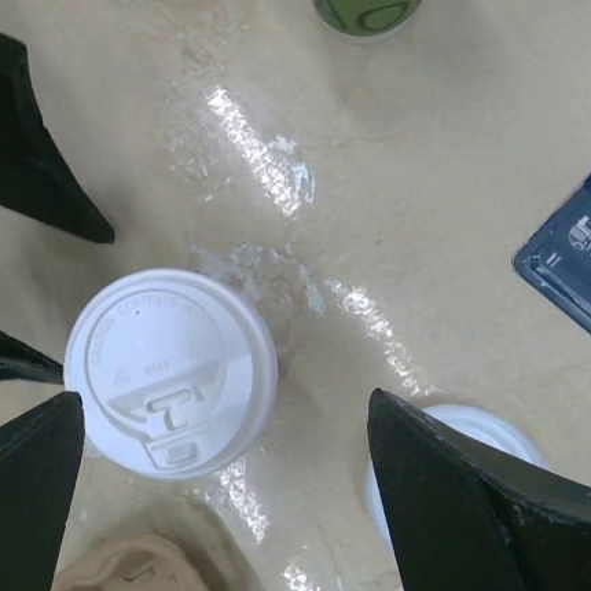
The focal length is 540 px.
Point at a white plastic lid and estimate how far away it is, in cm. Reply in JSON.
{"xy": [171, 356], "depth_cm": 21.8}
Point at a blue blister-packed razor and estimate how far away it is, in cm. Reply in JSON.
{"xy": [590, 260], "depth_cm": 29.3}
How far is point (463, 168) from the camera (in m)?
0.307
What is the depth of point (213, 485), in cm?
33.6
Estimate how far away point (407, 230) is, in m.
0.313
